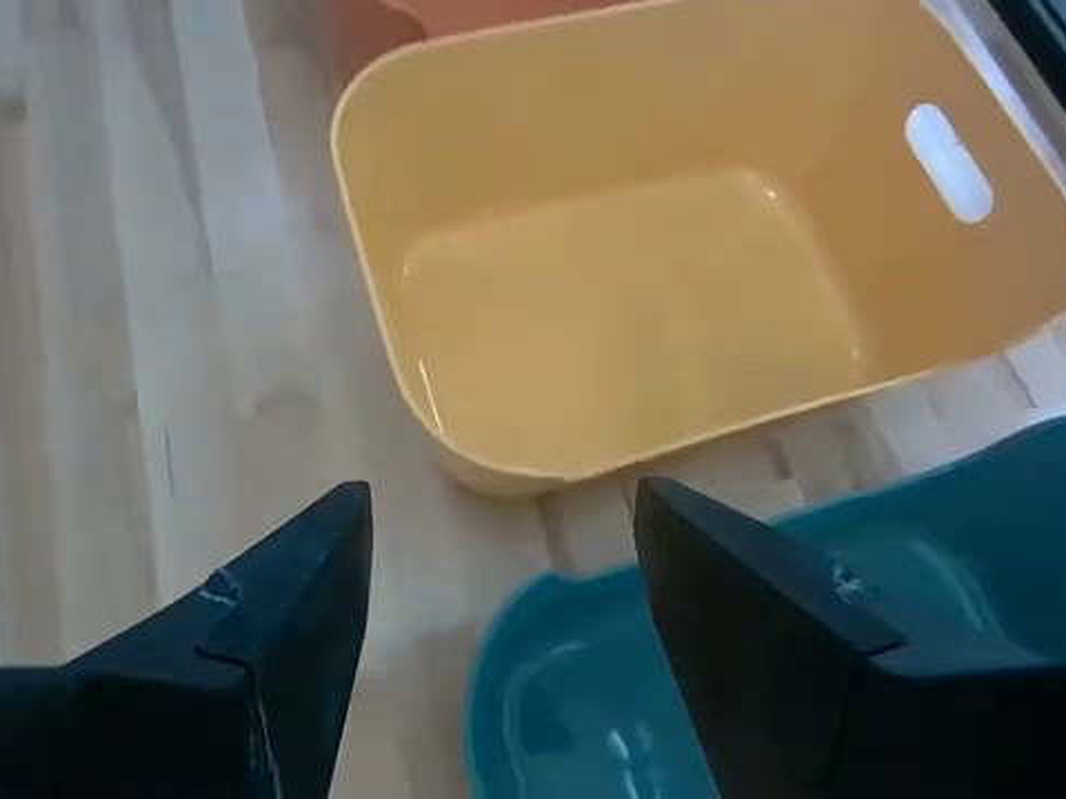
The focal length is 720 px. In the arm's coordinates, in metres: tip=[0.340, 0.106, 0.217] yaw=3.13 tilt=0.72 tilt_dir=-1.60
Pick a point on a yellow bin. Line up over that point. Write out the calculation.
Yellow bin: pixel (711, 209)
Spot straight below the gripper: (470, 615)
Error right in the picture ≈ 0.138 m
Error up in the picture ≈ 0.220 m
Picture right, in the arm's axes = (cos(yaw), sin(yaw)) = (cos(3.13), sin(3.13)) = (-1.000, 0.012)
Picture up, in the arm's axes = (-sin(yaw), cos(yaw)) = (-0.012, -1.000)
Move = error right × picture right + error up × picture up = 0.138 × (-1.000, 0.012) + 0.220 × (-0.012, -1.000) = (-0.141, -0.218) m
Target = tip + move = (0.340, 0.106) + (-0.141, -0.218) = (0.199, -0.112) m
Length of the move = √((-0.141)² + (-0.218)²) = 0.260 m
Lined up before moving (within 0.02 m)? 0.260 ≥ 0.02, so no
